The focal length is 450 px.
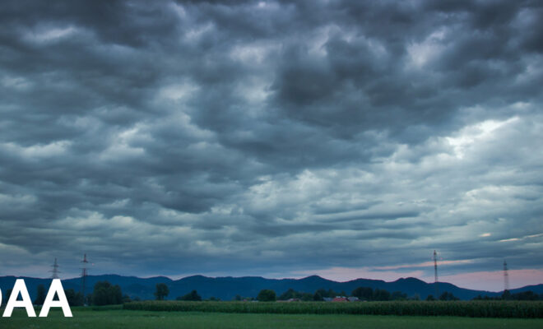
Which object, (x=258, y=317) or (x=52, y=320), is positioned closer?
(x=52, y=320)

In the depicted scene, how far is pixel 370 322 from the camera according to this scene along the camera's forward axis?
62406 millimetres

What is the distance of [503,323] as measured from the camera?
2311 inches

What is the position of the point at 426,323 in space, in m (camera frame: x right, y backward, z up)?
(19.76, -57.78, -20.29)

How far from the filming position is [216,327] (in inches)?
1892

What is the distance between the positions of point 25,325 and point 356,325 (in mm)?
37584

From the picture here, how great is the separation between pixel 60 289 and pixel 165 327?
16.9 m

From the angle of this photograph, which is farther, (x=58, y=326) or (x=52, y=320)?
(x=52, y=320)

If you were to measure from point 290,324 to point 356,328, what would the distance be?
10.5 m

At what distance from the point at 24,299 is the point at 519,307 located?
76.6 meters

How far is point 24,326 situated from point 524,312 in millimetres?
75659

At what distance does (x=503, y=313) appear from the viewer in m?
79.5

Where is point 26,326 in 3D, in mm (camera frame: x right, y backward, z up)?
(-25204, -46688, -16732)

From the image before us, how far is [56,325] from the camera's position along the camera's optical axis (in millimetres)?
51125

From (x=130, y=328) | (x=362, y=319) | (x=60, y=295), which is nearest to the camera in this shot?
(x=130, y=328)

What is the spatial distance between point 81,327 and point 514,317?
227 feet

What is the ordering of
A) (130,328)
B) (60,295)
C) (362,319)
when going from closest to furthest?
(130,328) < (60,295) < (362,319)

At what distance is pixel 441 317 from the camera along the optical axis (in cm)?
7562

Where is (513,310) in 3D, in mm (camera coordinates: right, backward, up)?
(42050, -78688, -25345)

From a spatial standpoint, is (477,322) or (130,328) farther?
(477,322)

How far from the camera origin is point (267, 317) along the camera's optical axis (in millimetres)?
76938

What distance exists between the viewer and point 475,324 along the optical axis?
57.3 metres

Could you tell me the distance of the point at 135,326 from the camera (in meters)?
48.5
